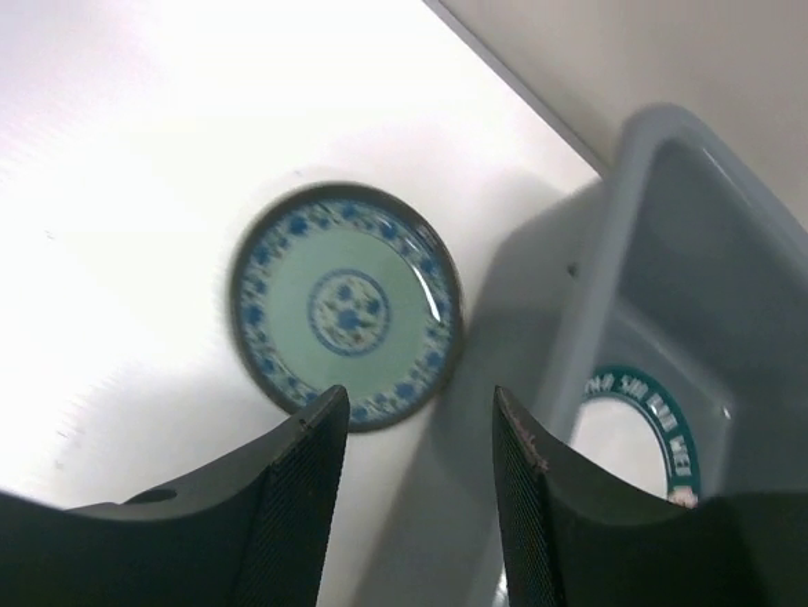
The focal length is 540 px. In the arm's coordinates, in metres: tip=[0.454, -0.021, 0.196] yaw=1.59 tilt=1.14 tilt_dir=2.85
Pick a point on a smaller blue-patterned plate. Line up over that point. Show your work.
Smaller blue-patterned plate: at (345, 289)
Where the gripper would land: (248, 410)
Error right in the image: about 0.052 m
Error up in the image: about 0.075 m
Image right, in the arm's axes = (cos(yaw), sin(yaw)) = (cos(1.59), sin(1.59)) = (-0.019, 1.000)
Image up, in the arm's axes = (-sin(yaw), cos(yaw)) = (-1.000, -0.019)
Move = error right * image right + error up * image up = 0.052 * (-0.019, 1.000) + 0.075 * (-1.000, -0.019) = (-0.076, 0.051) m
Target = tip + move = (0.454, -0.021) + (-0.076, 0.051) = (0.378, 0.030) m
Length of the move = sqrt((-0.076)^2 + 0.051^2) = 0.092 m
Lined up before moving (within 0.02 m)? 0.092 >= 0.02, so no
